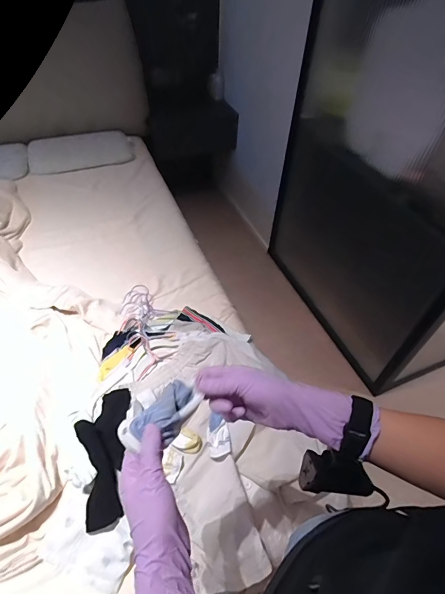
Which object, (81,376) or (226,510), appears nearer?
(226,510)

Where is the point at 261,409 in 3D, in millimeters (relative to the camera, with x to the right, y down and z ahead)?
(44, 127, 399)

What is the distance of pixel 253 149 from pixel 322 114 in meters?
0.502

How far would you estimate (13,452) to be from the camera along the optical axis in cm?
76.3

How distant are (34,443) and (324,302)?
1.394 m

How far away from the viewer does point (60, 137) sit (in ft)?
5.541

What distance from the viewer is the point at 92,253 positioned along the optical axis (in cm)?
122.7

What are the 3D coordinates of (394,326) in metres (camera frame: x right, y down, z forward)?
(0.788, 0.135, 1.615)

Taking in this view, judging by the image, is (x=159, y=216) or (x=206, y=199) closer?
(x=159, y=216)

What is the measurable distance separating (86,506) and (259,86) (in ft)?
5.344

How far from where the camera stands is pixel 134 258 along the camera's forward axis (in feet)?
3.985

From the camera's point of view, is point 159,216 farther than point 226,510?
Yes

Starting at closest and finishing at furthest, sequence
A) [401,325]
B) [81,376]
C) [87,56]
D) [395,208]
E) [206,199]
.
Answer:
1. [81,376]
2. [395,208]
3. [401,325]
4. [87,56]
5. [206,199]

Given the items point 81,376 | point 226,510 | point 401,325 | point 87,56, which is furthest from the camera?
point 87,56

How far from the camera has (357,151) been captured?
54.49 inches

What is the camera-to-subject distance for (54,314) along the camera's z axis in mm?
1046

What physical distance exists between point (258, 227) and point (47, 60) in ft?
4.451

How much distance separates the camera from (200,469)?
2.402 feet

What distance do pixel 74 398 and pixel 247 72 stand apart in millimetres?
1484

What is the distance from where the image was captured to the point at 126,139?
5.674ft

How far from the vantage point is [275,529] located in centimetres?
71.3

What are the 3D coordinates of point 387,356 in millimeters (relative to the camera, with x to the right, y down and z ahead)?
(771, 278, 1649)

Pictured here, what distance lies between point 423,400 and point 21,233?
74.00 inches
